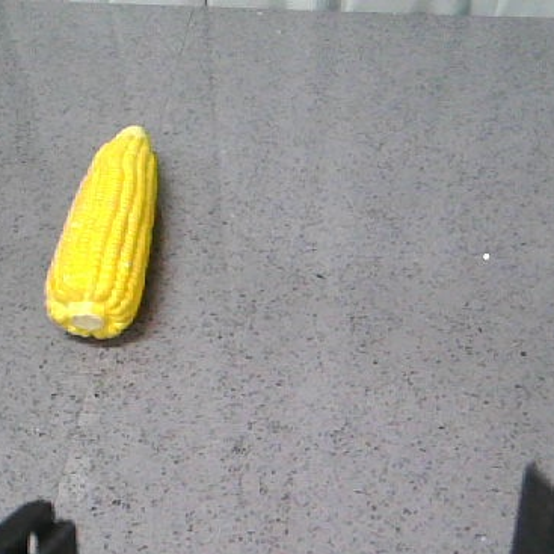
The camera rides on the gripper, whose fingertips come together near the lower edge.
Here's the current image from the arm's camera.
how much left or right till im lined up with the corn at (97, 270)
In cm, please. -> 9.9 cm left
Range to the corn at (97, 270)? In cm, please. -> 39.2 cm
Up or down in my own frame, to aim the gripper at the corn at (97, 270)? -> down
